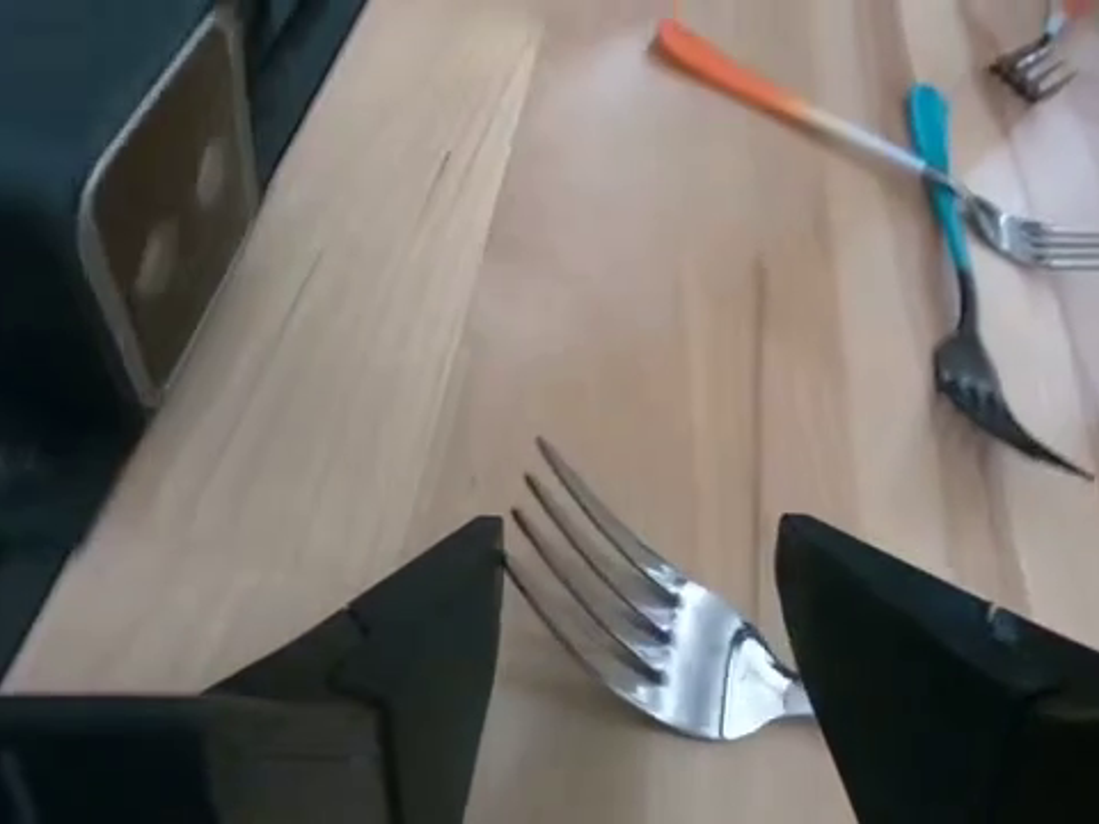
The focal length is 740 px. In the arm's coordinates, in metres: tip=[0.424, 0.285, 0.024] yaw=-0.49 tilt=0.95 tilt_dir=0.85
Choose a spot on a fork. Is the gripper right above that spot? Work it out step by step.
Fork: at (651, 630)
Spot straight below the gripper: (585, 590)
Offset right in the picture ≈ 0.012 m
Offset up in the picture ≈ -0.006 m
Picture right, in the arm's axes = (cos(yaw), sin(yaw)) = (cos(-0.49), sin(-0.49)) = (0.882, -0.471)
Picture up, in the arm's axes = (-sin(yaw), cos(yaw)) = (0.471, 0.882)
Move = offset right × picture right + offset up × picture up = 0.012 × (0.882, -0.471) + (-0.006) × (0.471, 0.882) = (0.008, -0.011) m
Target = tip + move = (0.424, 0.285) + (0.008, -0.011) = (0.432, 0.274) m
Length of the move = √(0.008² + (-0.011)²) = 0.014 m
Lined up (within 0.02 m)? 0.014 < 0.02, so yes
